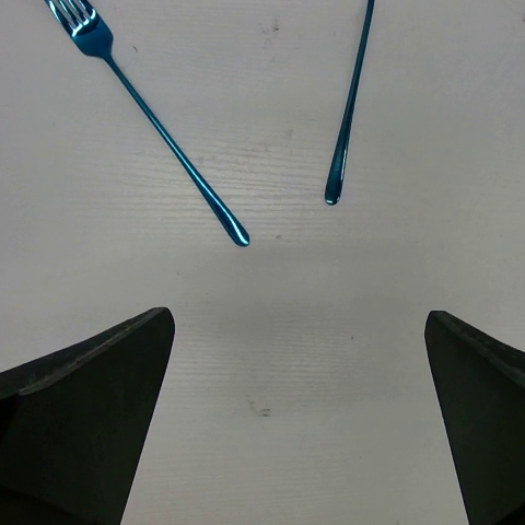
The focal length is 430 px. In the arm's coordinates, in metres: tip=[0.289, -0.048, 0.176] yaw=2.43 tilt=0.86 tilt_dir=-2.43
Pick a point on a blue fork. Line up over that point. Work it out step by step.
Blue fork: pixel (82, 22)
Going straight down, the gripper lands at: (272, 284)
Error right in the picture ≈ -0.123 m
Error up in the picture ≈ 0.172 m
Picture right, in the arm's axes = (cos(yaw), sin(yaw)) = (cos(2.43), sin(2.43)) = (-0.757, 0.653)
Picture up, in the arm's axes = (-sin(yaw), cos(yaw)) = (-0.653, -0.757)
Move = error right × picture right + error up × picture up = -0.123 × (-0.757, 0.653) + 0.172 × (-0.653, -0.757) = (-0.019, -0.211) m
Goal = tip + move = (0.289, -0.048) + (-0.019, -0.211) = (0.270, -0.259) m
Distance to move = √((-0.019)² + (-0.211)²) = 0.212 m
Lined up already (within 0.02 m)? 0.212 ≥ 0.02, so no
